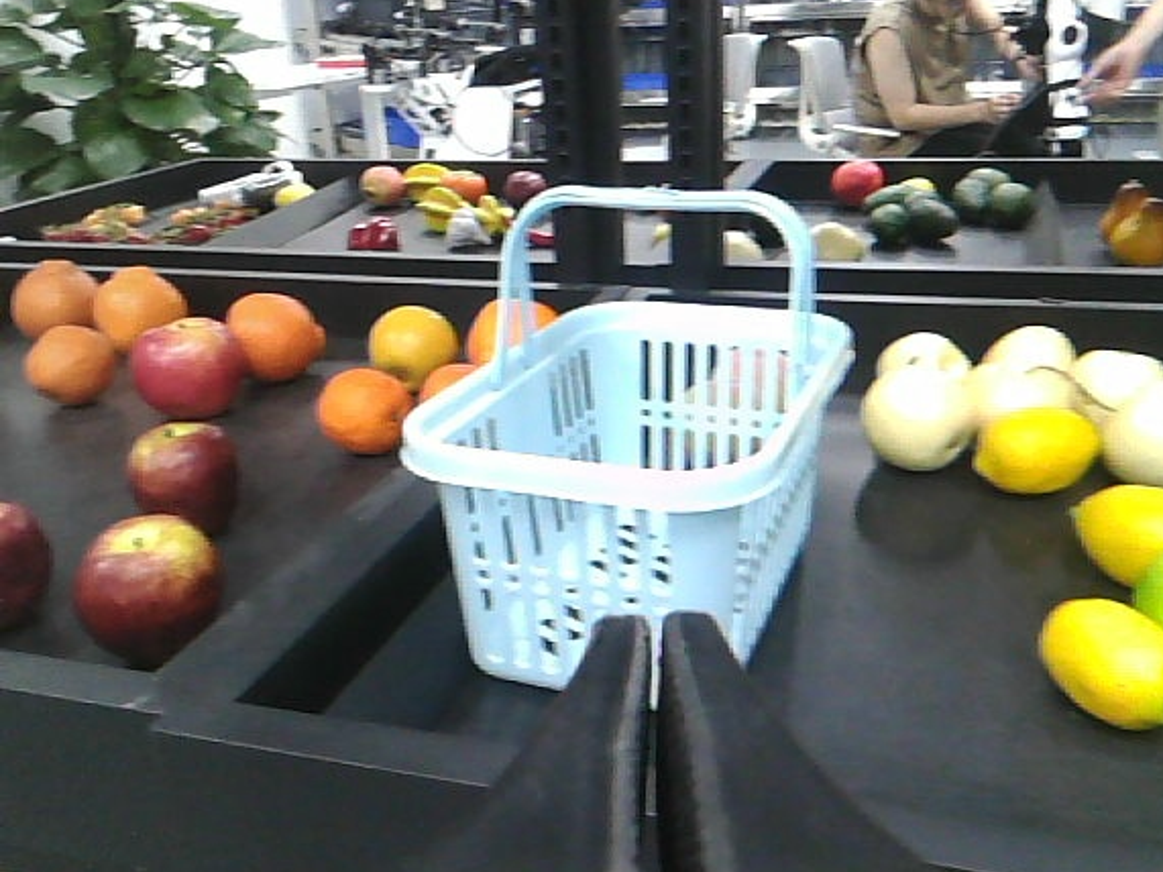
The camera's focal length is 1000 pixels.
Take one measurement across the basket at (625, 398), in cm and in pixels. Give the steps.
Actual size ≈ 27.5 cm
Edge pixels: (553, 686), (678, 192)
Apparent size = √((678 − 553)² + (686 − 192)²) = 510 px
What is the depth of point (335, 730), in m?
0.432
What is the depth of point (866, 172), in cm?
167.4
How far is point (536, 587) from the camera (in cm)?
51.6
